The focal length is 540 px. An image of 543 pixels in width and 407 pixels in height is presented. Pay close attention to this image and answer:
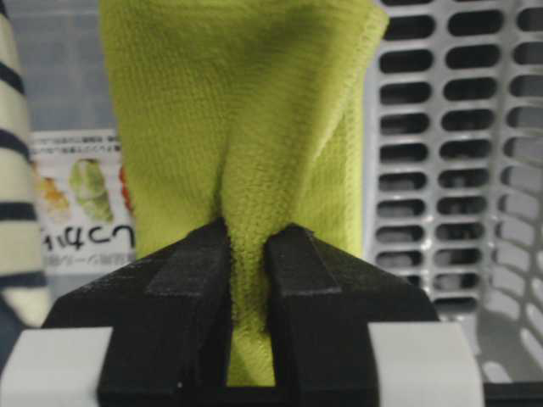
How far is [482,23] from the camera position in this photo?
0.682 feet

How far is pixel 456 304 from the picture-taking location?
0.246 m

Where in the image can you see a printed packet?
(86, 204)

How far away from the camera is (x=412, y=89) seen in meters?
0.214

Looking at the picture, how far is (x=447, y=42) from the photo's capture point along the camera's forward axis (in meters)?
0.203

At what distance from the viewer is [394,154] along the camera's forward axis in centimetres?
22.3

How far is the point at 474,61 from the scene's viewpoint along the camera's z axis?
21.2 centimetres

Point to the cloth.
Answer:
[238,128]

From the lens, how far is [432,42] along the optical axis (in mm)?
203
